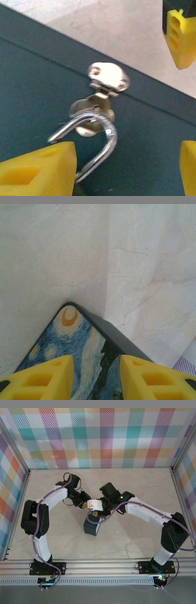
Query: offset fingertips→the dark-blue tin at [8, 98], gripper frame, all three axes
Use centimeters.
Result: 5.8 to the left, 1.3 up, 2.2 forward
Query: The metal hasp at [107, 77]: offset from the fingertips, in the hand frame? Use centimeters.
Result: 1.1 to the left, 1.7 up, 3.7 forward
